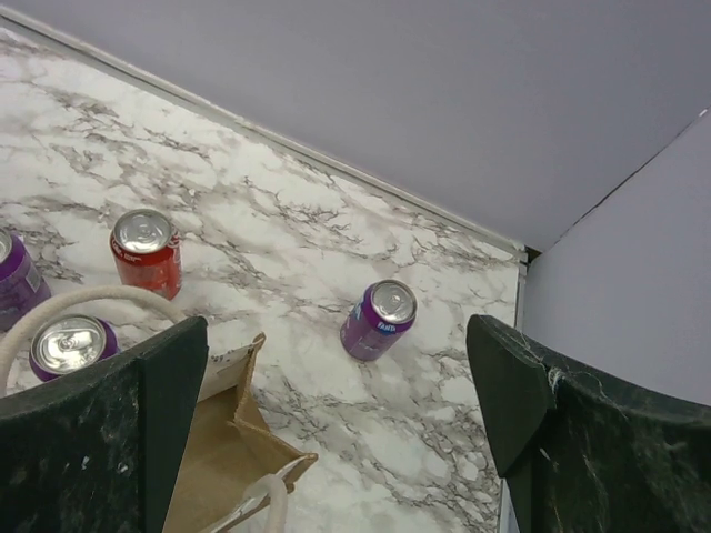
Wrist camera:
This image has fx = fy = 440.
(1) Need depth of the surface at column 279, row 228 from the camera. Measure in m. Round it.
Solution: Its depth is about 0.62 m.
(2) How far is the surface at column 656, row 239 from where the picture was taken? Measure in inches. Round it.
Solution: 21 in, roughly.
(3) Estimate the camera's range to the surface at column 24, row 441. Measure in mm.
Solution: Roughly 65 mm.
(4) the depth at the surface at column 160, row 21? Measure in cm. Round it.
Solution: 63 cm from the camera.
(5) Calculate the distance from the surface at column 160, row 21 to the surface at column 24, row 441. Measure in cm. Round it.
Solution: ~72 cm
